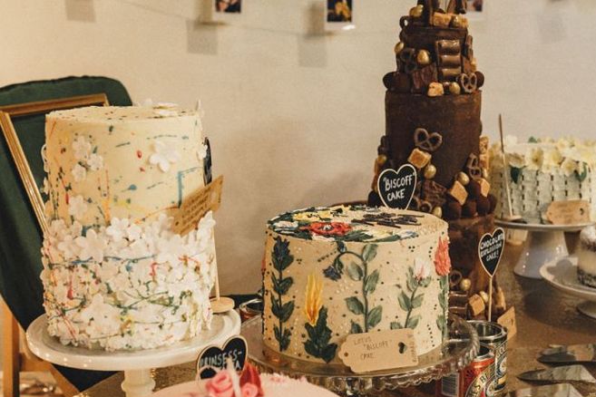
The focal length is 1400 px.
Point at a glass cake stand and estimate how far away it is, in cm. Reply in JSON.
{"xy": [366, 382], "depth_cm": 159.8}
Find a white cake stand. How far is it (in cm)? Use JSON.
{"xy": [130, 358], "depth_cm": 150.0}
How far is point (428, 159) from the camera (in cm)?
198.1
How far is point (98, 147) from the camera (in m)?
1.495
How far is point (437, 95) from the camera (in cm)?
195.8
